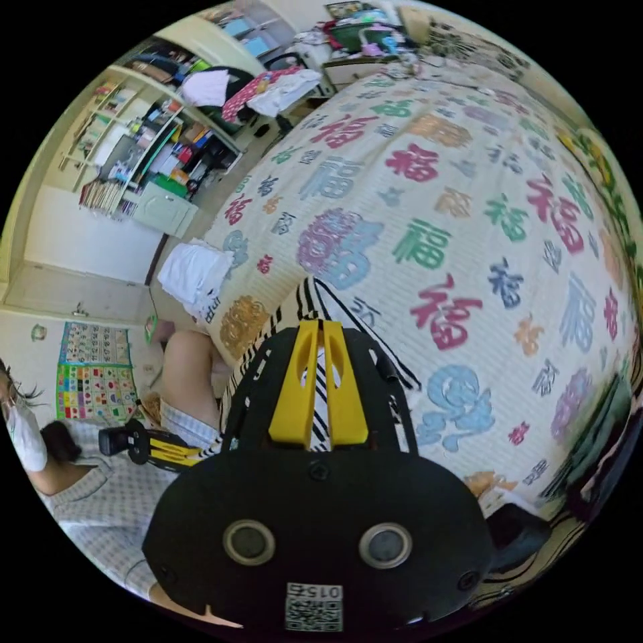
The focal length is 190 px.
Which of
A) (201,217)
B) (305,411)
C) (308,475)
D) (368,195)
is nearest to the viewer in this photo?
(308,475)

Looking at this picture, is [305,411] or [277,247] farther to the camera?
[277,247]

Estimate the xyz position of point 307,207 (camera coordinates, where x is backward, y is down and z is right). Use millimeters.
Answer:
(-369, -266, -34)

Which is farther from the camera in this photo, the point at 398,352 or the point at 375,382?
the point at 398,352

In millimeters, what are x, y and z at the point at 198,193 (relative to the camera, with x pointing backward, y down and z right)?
(-1445, -1428, -1331)

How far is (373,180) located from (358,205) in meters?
0.073

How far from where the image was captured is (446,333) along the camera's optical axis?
0.816 ft

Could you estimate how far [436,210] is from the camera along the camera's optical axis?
10.29 inches

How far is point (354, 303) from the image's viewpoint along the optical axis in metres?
0.313

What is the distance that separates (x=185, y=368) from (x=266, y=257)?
0.345 metres

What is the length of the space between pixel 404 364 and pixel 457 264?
7.15 inches

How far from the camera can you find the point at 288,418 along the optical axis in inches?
2.53

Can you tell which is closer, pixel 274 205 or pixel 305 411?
pixel 305 411

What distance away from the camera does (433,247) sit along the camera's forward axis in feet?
0.864

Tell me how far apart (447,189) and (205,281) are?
59.2 cm

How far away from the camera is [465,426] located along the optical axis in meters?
0.222

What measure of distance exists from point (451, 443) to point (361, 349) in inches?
11.40

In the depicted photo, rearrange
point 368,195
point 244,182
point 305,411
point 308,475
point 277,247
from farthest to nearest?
point 244,182, point 277,247, point 368,195, point 305,411, point 308,475

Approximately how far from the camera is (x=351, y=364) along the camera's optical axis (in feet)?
0.284

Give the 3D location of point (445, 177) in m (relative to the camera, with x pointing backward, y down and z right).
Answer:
(-0.252, -0.294, 0.240)

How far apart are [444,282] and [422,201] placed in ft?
0.526

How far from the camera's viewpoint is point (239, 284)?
43.1 cm

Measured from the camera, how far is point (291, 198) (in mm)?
390
